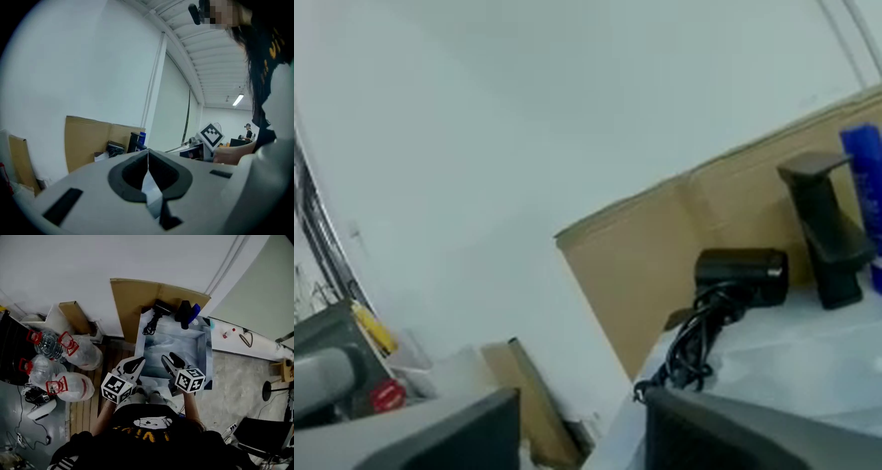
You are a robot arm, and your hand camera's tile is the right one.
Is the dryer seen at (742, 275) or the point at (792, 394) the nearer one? the point at (792, 394)
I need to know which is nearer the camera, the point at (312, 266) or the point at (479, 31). the point at (479, 31)
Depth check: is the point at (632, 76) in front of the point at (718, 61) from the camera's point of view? no
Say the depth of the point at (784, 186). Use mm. roughly 352 mm
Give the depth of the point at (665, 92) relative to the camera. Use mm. roughly 420 mm
